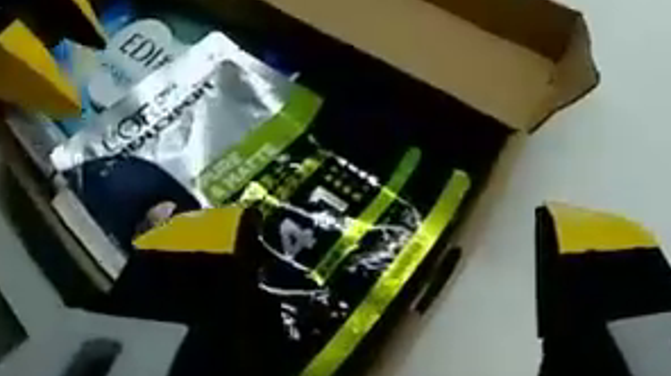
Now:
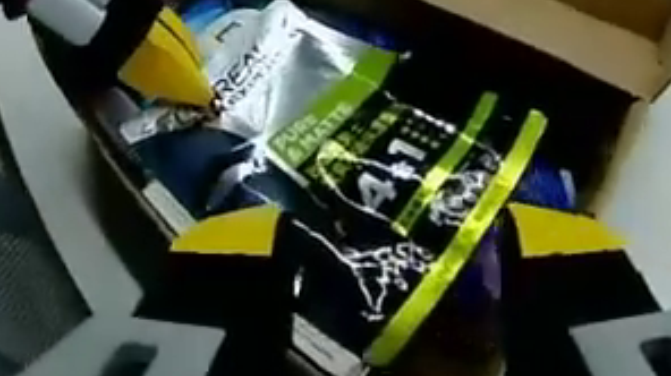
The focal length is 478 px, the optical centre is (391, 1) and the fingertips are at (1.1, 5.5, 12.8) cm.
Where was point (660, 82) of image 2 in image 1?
[542, 113]
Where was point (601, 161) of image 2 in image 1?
[472, 201]
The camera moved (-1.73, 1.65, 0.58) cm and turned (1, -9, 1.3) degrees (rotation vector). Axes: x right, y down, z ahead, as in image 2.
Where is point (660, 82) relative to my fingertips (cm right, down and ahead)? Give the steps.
Match in image 1: (542, 113)
Lens distortion: too large to triangulate
Estimated depth ≈ 18.6 cm
Right of the camera ≈ 11.9 cm
Down from the camera ≈ 3.6 cm
From the fingertips = (right, down, depth) - fingertips = (11.9, 3.6, 18.6) - (1.1, 5.5, 12.8) = (10.8, -1.9, 5.8) cm
Between the fingers? no
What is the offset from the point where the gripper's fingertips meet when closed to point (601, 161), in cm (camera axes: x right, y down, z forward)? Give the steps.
Match in image 1: (472, 201)
Lens distortion: too large to triangulate
Estimated depth ≈ 17.8 cm
Right of the camera ≈ 8.8 cm
Down from the camera ≈ 6.7 cm
From the fingertips = (right, down, depth) - fingertips = (8.8, 6.7, 17.8) - (1.1, 5.5, 12.8) = (7.7, 1.2, 5.0) cm
Between the fingers? no
